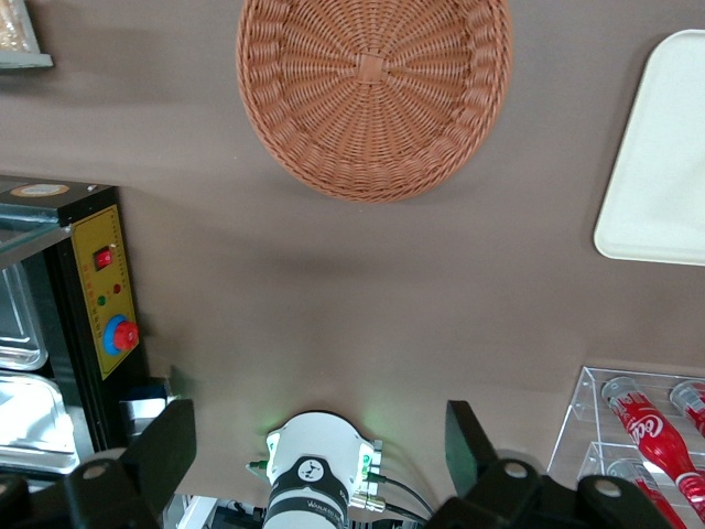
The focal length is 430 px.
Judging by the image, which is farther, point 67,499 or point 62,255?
point 62,255

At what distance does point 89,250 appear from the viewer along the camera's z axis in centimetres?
53.5

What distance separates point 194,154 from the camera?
1.841ft

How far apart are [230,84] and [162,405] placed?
1.585 feet

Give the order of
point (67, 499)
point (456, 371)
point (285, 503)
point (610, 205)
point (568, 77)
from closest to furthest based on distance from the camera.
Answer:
point (67, 499)
point (568, 77)
point (610, 205)
point (285, 503)
point (456, 371)

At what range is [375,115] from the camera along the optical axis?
0.515 meters

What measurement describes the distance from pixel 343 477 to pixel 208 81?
579 millimetres

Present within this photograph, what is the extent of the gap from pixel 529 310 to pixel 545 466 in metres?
0.316

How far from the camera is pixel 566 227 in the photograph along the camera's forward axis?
0.559m

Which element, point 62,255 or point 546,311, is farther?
point 546,311

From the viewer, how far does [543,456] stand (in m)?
0.725

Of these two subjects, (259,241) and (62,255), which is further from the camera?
(259,241)

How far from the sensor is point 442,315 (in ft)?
2.062

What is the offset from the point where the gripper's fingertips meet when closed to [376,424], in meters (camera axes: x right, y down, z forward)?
(0.047, 0.211, 0.563)

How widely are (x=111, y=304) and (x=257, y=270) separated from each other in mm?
203

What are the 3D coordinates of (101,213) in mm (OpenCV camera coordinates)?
(-330, -74, 553)

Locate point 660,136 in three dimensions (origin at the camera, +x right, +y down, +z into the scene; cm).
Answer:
(36.2, -15.9, 50.4)

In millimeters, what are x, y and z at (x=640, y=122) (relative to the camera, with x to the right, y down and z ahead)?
(335, -173, 499)

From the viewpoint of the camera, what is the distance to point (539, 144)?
0.520 metres

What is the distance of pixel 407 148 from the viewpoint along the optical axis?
1.730 feet

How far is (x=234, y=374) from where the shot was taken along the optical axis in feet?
2.319

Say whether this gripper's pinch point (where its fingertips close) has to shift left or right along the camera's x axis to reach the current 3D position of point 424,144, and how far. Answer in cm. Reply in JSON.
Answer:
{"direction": "right", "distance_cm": 9.6}

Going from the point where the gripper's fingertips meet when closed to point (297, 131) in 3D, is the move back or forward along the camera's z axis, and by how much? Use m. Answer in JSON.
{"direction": "forward", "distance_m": 0.359}

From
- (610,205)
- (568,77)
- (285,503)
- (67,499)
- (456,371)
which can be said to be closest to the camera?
(67,499)

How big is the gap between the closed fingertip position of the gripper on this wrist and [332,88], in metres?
0.436

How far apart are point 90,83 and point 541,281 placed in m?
0.646

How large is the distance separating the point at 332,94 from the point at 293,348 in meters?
0.380
